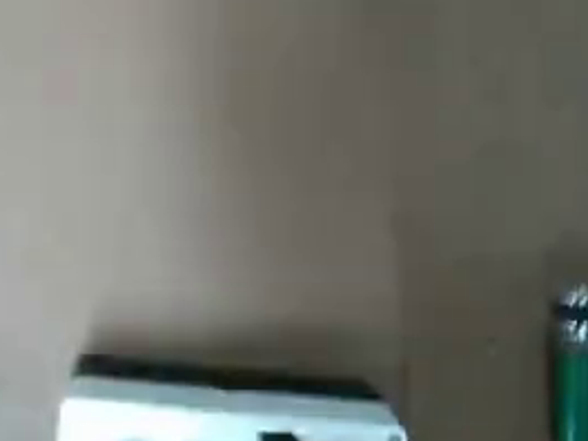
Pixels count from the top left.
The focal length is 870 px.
Question: Give me the range from the camera to the surface at (x=330, y=408).
Answer: 17.7 inches from the camera.

Question: What distance separates the surface at (x=25, y=319) from the camera?
Answer: It's 18.4 inches away.

Question: Please determine how far apart the surface at (x=72, y=297) and the surface at (x=491, y=38) are.
Answer: It's about 10.5 inches.

Question: The surface at (x=459, y=41) is how far from the camera?
Answer: It's about 18.9 inches away.

Question: depth from camera for the surface at (x=491, y=38)
Answer: I'd estimate 19.0 inches.

